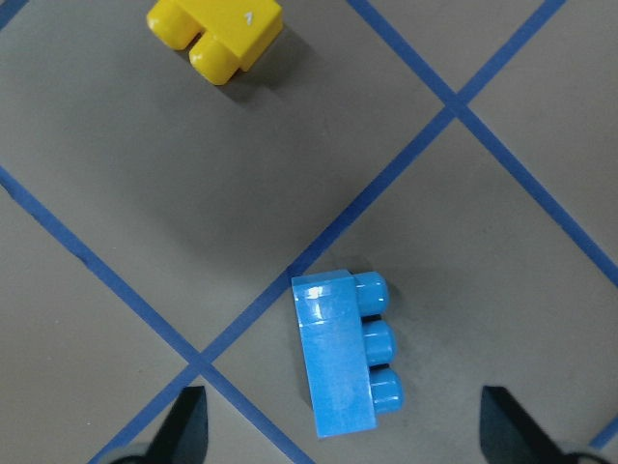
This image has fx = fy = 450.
### Does the yellow block lie left or right of the jaws?
left

### How much reach is still needed along the approach axis to get level with the yellow block (inches)?
4.4in

### In the wrist-mounted camera's picture, how far above or below the tool's aim does the yellow block appear (inches)?
6.4in up

